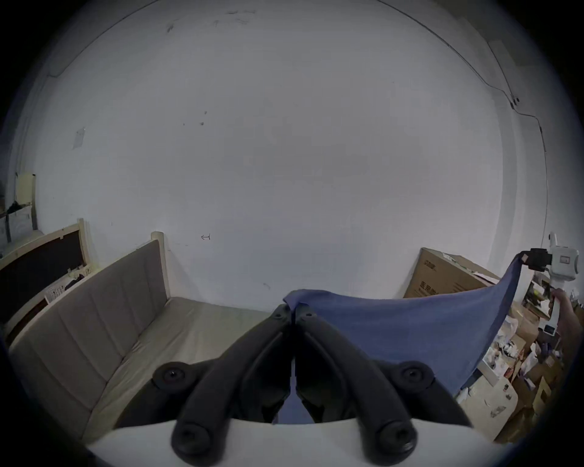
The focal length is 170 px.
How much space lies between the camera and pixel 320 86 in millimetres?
636

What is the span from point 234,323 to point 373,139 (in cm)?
116.3

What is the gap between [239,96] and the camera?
63.0 cm

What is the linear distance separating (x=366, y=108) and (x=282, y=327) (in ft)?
3.219

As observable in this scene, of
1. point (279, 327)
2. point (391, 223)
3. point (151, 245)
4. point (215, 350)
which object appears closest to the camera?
point (279, 327)

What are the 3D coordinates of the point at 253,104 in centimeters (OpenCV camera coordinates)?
(-18.3, -60.8, 64.9)

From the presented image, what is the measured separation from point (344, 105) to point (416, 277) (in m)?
1.094

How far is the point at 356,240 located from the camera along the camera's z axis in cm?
85.1

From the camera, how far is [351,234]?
840mm

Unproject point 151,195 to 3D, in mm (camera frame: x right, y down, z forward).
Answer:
(-763, -211, 719)

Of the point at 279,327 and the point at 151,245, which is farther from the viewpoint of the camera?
the point at 151,245

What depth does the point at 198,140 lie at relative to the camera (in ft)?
2.214

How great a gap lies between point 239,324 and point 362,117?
1.206 metres

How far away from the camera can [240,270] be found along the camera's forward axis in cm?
85.3

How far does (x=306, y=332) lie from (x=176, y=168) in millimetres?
932

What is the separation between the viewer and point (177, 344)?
1.778 ft

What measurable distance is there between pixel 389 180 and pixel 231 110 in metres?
0.853

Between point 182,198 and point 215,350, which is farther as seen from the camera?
point 182,198

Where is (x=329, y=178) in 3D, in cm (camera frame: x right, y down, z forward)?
(17.1, -26.1, 76.4)

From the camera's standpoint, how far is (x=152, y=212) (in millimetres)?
742

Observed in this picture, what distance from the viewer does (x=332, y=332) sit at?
74 mm

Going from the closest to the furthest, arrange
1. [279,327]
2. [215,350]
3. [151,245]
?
[279,327] < [215,350] < [151,245]
